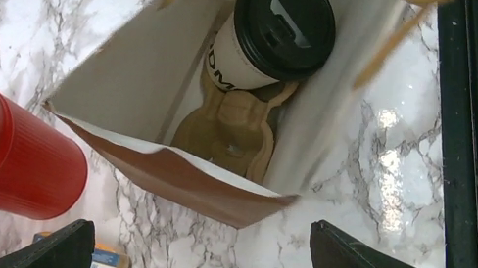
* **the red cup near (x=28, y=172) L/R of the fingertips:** Left.
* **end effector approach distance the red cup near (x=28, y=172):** 15.6cm.
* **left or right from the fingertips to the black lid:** Right.
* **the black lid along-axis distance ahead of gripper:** 19.8cm.
